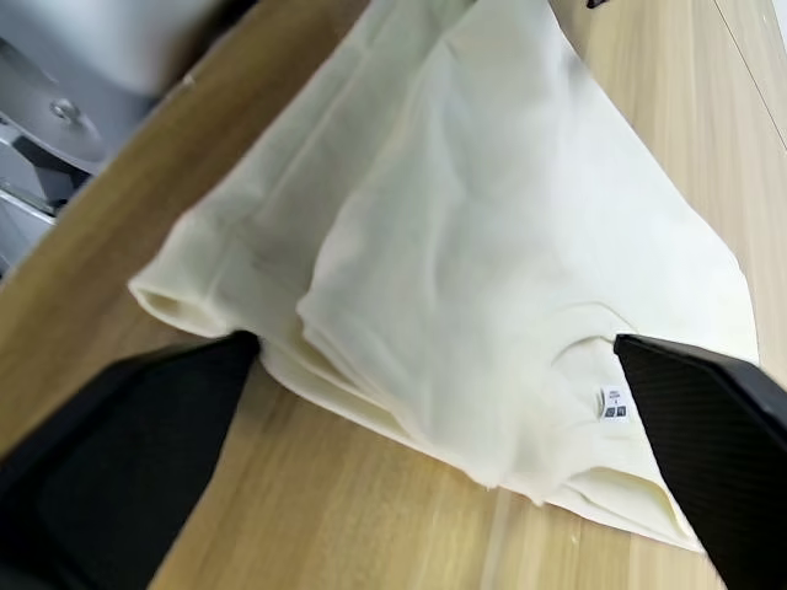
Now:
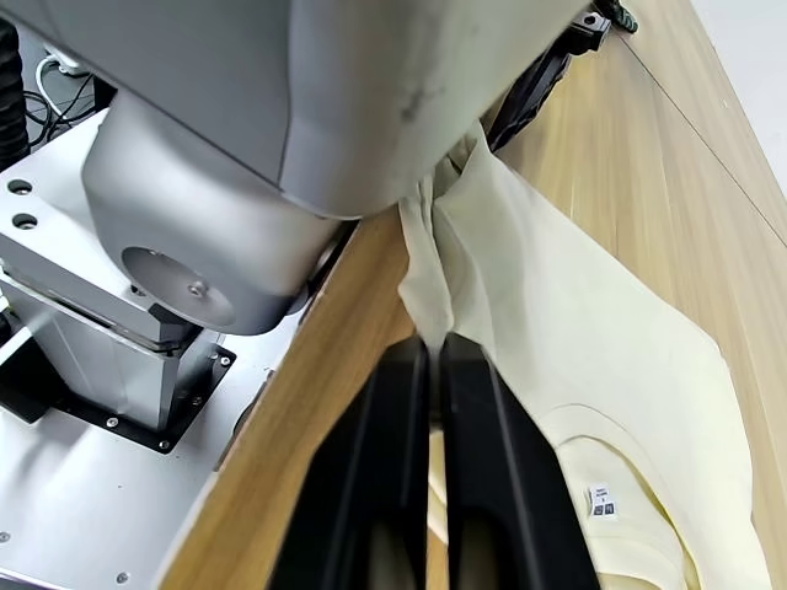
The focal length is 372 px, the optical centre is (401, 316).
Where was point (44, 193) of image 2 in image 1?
out of view
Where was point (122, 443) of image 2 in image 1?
hidden
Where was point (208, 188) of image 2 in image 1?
out of view
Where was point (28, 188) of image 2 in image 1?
out of view
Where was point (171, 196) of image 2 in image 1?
out of view
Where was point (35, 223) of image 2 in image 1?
out of view
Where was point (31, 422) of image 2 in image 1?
out of view
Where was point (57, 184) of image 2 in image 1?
out of view
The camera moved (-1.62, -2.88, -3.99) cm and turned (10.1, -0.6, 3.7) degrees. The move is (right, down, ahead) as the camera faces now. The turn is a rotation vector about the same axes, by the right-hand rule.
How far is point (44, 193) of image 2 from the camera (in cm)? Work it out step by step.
Same point in image 1: out of view, so can't triangulate
Estimated depth ≈ 19.6 cm
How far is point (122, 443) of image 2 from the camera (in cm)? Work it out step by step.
Same point in image 1: hidden, so can't triangulate
Estimated depth ≈ 70.7 cm
